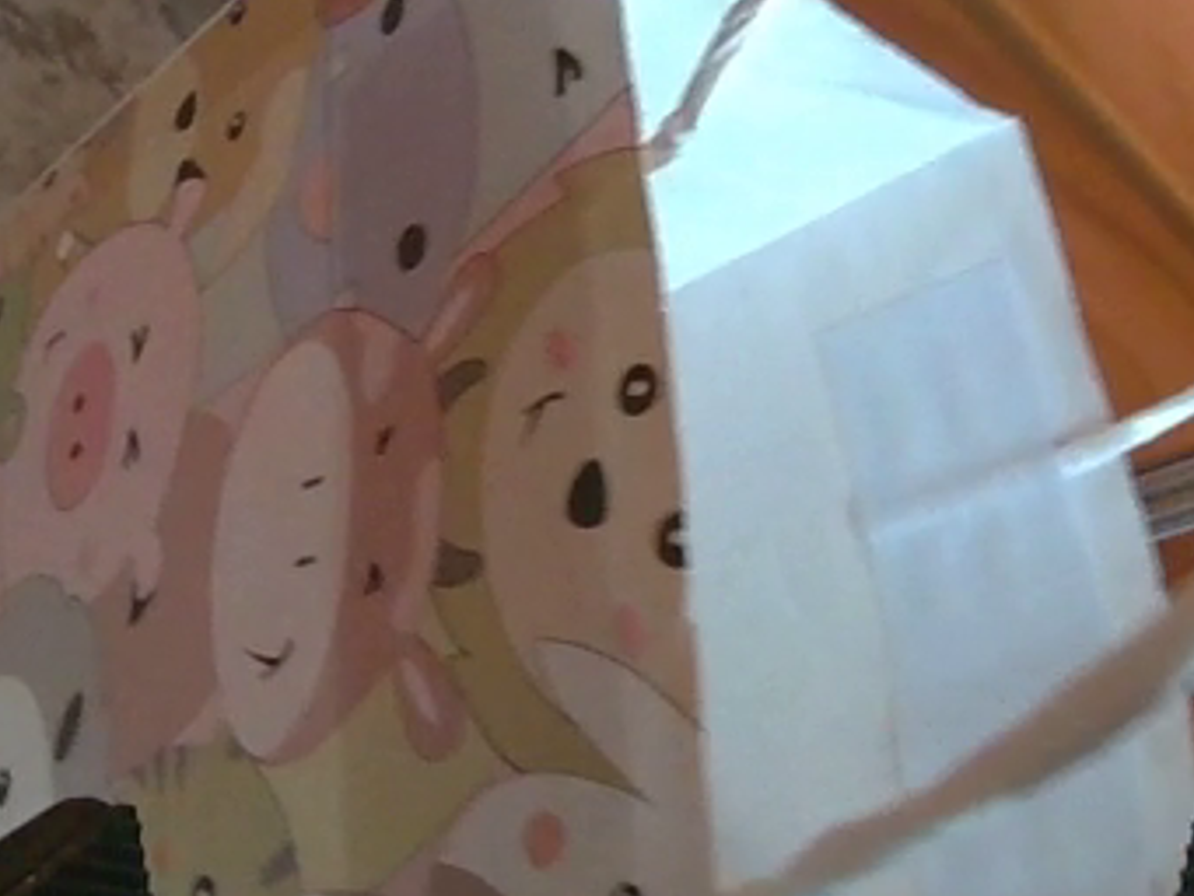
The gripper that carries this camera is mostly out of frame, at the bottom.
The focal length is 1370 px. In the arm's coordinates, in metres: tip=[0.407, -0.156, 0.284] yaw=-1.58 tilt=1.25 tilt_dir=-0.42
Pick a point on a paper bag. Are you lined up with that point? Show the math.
Paper bag: pixel (653, 621)
Spot straight below the gripper: left of the picture
Offset right in the picture: about 0.007 m
Offset up in the picture: about 0.023 m
Picture right, in the arm's axes = (cos(yaw), sin(yaw)) = (cos(-1.58), sin(-1.58)) = (-0.009, -1.000)
Picture up, in the arm's axes = (-sin(yaw), cos(yaw)) = (1.000, -0.009)
Move = offset right * picture right + offset up * picture up = 0.007 * (-0.009, -1.000) + 0.023 * (1.000, -0.009) = (0.023, -0.007) m
Target = tip + move = (0.407, -0.156) + (0.023, -0.007) = (0.430, -0.163) m
Distance to move = sqrt(0.023^2 + (-0.007)^2) = 0.024 m
Lined up (within 0.02 m)? 0.024 >= 0.02, so no
